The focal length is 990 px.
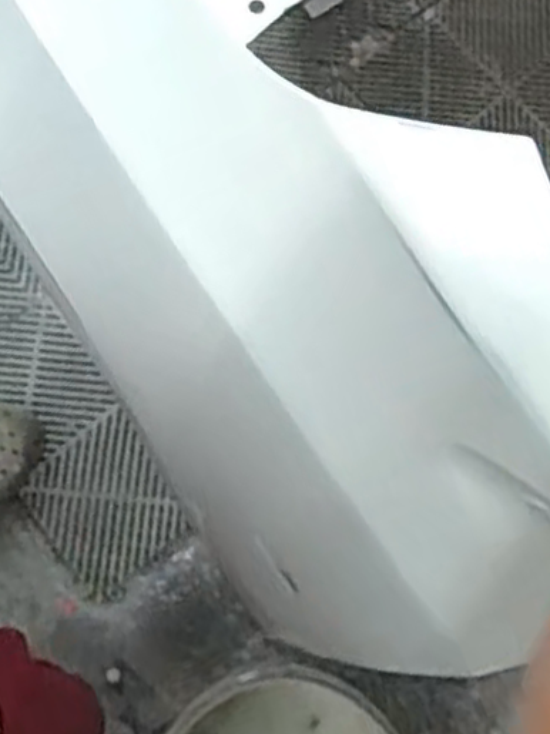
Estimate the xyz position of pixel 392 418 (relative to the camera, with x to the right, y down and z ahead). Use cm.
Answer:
(6.7, 2.7, 58.0)

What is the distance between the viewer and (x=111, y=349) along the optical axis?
846mm

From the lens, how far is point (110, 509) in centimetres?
148.3

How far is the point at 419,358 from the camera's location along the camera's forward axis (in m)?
0.551

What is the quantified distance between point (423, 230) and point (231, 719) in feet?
3.293

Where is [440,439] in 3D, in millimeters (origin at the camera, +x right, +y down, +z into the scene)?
(91, 38, 562)

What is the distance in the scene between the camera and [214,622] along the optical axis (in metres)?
1.480

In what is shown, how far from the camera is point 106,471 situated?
1486 millimetres

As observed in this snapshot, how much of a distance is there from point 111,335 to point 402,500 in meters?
0.343

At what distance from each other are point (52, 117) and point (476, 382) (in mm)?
465

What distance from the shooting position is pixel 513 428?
53.2 centimetres

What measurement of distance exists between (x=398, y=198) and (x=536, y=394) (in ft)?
0.401

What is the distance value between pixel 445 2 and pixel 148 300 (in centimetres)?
105.3

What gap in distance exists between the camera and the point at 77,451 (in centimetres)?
148.1

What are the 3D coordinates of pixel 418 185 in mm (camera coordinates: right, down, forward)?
(75, -94, 511)

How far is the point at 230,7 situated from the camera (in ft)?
1.849

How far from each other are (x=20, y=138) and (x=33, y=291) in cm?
69.0

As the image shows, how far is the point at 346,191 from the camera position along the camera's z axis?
20.58 inches

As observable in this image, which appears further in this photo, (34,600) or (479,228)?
(34,600)
